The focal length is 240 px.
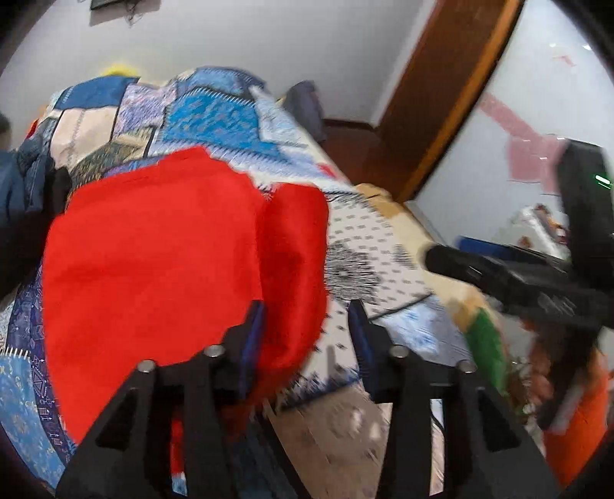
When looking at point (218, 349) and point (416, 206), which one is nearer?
point (218, 349)

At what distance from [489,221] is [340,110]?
143.9 centimetres

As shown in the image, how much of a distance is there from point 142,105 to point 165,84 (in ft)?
0.393

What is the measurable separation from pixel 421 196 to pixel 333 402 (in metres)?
1.212

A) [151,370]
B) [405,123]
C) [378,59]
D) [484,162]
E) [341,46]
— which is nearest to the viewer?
[151,370]

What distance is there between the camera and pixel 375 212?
36.5cm

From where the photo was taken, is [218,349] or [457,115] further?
[457,115]

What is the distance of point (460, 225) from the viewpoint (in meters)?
0.950

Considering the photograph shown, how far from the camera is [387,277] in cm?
29.0

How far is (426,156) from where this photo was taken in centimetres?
99.2

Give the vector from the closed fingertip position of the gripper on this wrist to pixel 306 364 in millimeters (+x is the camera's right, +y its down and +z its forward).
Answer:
(-1, 56, 36)

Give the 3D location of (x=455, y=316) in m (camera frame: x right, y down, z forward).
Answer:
(0.202, 0.095, 0.268)

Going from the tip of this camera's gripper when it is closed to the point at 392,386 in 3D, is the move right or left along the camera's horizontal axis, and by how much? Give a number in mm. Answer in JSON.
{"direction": "right", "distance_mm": 28}

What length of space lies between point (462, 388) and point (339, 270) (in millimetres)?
224

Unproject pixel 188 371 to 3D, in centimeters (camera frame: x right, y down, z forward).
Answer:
(-3.9, 4.0, 6.1)

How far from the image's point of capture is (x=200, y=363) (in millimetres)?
66

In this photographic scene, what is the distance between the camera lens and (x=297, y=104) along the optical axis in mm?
1268

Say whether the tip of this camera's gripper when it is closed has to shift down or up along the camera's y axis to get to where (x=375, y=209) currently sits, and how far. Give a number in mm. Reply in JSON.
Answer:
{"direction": "up", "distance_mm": 97}

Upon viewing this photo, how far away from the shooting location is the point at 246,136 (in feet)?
1.498

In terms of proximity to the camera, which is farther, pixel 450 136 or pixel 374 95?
pixel 374 95

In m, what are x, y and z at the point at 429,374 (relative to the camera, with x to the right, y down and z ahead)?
(0.042, 0.044, 0.065)

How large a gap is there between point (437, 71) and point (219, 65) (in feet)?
4.935

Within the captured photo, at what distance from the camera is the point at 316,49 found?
113.4 centimetres

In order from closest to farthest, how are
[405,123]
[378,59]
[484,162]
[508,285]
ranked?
1. [508,285]
2. [484,162]
3. [378,59]
4. [405,123]

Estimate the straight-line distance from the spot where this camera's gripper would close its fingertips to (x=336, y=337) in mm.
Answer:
84

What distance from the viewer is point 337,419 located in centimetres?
13.4

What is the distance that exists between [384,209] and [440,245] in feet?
0.884
